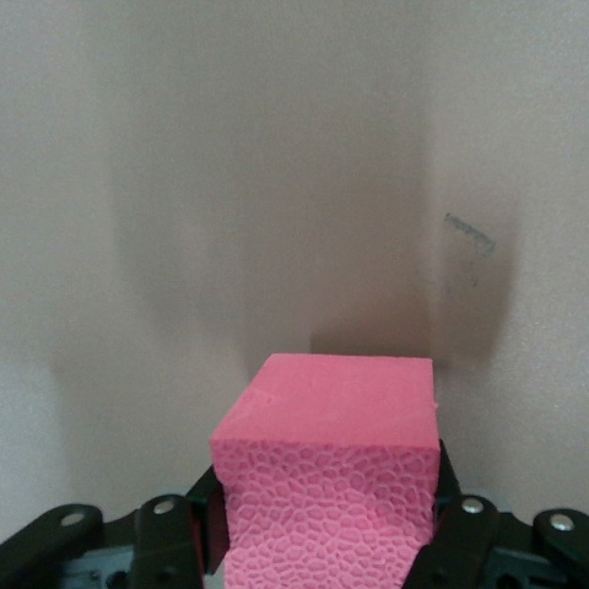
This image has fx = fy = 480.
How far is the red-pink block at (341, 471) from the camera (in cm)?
12.2
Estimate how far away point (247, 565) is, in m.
0.126
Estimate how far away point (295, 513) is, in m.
0.121
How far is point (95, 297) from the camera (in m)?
0.194
